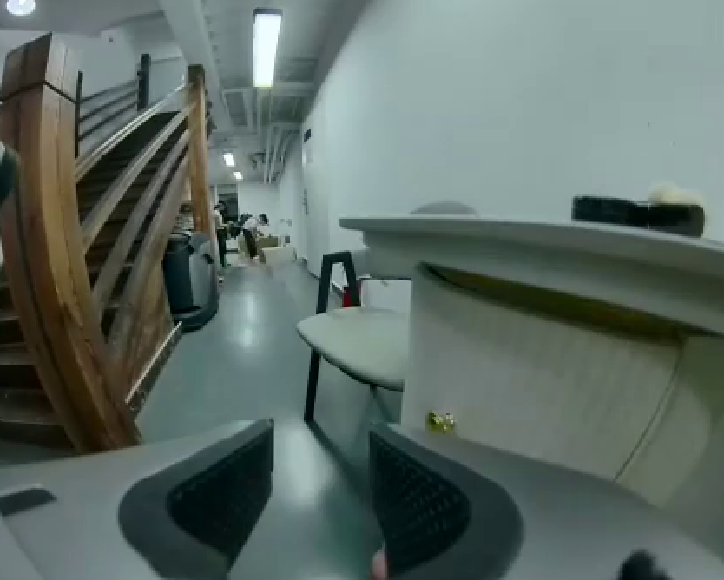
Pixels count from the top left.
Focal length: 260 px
<question>Need the farther of the white chair near (358, 341) and the spot at pixel (296, 276) from the camera.</question>
<answer>spot at pixel (296, 276)</answer>
<question>Tell me the distance from the viewpoint to the wooden staircase near (82, 270). Answer in m. Round it.</question>
<answer>0.45</answer>
<question>is the spot at pixel (289, 440) closer than 0.5 m to the camera
True or false?</question>
<answer>False.</answer>
<question>Which one is less deep in the scene, the spot at pixel (304, 499) or the spot at pixel (155, 228)?</question>
<answer>spot at pixel (304, 499)</answer>
<question>Q: distance between the wooden staircase near (82, 270) and the white chair near (358, 341)? Answer in m. Round it.</question>
<answer>0.77</answer>
<question>is the spot at pixel (263, 271) further away than 5 m from cam
True or false?</question>
<answer>False.</answer>
